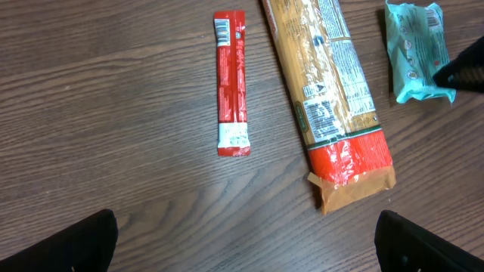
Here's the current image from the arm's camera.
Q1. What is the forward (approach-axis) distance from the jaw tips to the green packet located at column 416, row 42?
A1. 8.7 inches

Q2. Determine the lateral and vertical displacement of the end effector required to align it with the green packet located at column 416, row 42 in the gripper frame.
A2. right: 7.7 inches / up: 1.8 inches

